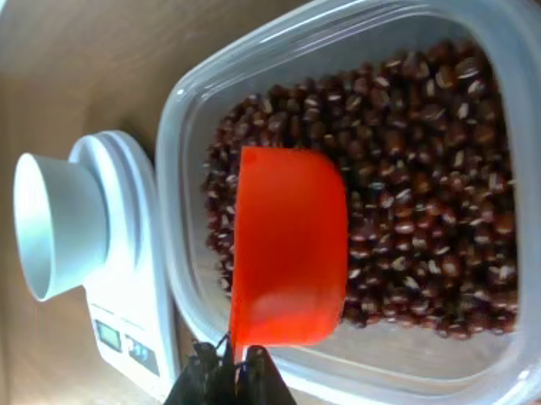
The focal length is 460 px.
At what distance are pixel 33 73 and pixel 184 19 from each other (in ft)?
1.392

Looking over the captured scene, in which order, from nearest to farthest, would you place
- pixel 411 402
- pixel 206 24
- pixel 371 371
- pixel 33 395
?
pixel 411 402 < pixel 371 371 < pixel 206 24 < pixel 33 395

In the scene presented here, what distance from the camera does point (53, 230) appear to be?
0.318 meters

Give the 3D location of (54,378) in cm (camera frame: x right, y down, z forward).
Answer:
(-32.8, 26.8, 68.2)

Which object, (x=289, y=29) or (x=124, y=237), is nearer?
(x=289, y=29)

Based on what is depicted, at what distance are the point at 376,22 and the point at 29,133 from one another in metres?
0.682

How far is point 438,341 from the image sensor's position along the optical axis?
152 millimetres

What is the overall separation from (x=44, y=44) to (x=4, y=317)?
0.660 meters

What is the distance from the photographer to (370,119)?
0.156 meters

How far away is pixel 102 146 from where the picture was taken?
0.358 meters

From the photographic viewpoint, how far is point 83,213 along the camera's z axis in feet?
1.112

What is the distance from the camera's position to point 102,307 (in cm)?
43.3

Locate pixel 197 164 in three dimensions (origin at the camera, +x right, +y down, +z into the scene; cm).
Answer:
(-3.4, -1.7, 21.1)

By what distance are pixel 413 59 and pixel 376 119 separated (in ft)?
0.070

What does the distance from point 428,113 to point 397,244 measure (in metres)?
0.043

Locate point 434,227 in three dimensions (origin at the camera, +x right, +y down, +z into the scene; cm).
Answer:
(5.1, 0.8, 14.8)

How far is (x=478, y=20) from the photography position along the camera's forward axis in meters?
0.100

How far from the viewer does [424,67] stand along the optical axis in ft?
0.467

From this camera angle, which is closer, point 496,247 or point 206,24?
point 496,247

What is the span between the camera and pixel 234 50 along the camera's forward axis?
162 millimetres

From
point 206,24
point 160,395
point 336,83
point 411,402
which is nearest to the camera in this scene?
point 411,402

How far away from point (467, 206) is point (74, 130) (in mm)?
478

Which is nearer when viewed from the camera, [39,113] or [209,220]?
[209,220]
